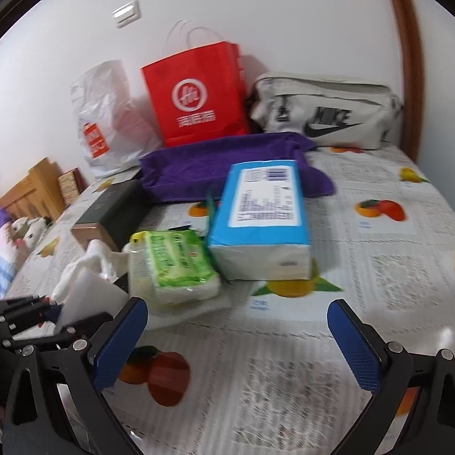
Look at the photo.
(1) distance camera the tissue box at (259, 236)
Solution: Looks like 18.4 centimeters.
(2) From this vantage point, how far off is the purple towel at (177, 174)?
Solution: The purple towel at (177, 174) sits about 43.3 centimeters away.
(3) Determine whether the tissue box at (259, 236) is narrower than 5 centimeters.
Solution: no
